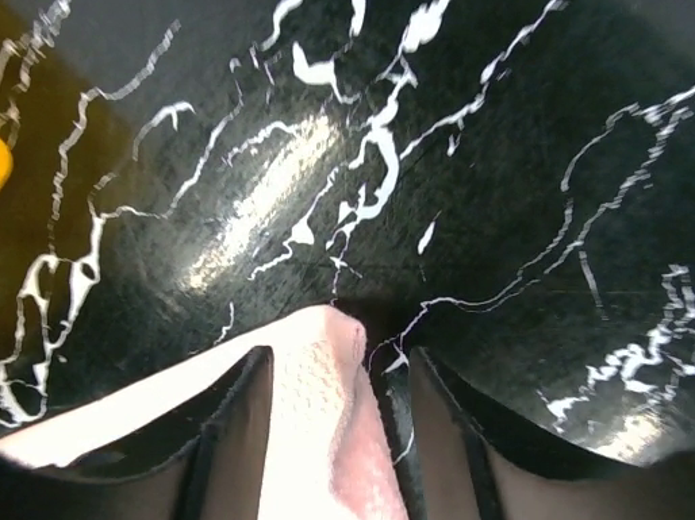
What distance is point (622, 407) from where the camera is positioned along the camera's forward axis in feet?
0.518

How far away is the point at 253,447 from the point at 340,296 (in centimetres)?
7.1

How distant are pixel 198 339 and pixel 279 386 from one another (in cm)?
3.4

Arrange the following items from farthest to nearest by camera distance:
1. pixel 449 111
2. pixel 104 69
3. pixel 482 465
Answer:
pixel 104 69 > pixel 449 111 > pixel 482 465

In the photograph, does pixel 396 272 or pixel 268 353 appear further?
pixel 396 272

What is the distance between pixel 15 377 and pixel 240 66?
149 millimetres

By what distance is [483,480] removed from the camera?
0.065 m

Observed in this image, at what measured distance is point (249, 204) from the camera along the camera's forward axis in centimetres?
17.4

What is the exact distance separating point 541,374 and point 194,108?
13.9 cm

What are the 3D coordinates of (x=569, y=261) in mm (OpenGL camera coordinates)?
(65, -1, -156)

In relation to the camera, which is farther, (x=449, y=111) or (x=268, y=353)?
(x=449, y=111)

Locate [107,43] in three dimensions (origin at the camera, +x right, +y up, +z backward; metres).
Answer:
(-0.079, 0.071, -0.177)

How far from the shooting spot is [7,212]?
0.636 feet

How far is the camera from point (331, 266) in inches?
6.73

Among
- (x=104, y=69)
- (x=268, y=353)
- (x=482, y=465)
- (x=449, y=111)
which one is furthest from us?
(x=104, y=69)

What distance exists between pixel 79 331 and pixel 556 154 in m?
0.175

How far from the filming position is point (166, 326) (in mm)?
187

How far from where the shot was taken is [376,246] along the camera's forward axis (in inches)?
6.57

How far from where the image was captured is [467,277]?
0.162 m

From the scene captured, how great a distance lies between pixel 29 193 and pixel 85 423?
0.291ft

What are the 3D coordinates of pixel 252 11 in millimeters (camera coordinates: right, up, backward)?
(-29, 76, -165)

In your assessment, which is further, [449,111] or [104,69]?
[104,69]

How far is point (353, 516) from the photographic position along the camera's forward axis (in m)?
0.177
